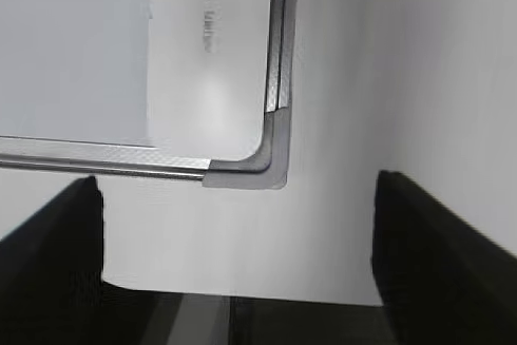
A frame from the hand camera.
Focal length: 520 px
Find the left/right offset of the eraser at pixel (210,31) relative to the tips of the gripper.
left by 11 millimeters
camera to the eraser at pixel (210,31) distance pls
A. 568 millimeters
B. 285 millimeters
C. 71 millimeters
D. 142 millimeters
B
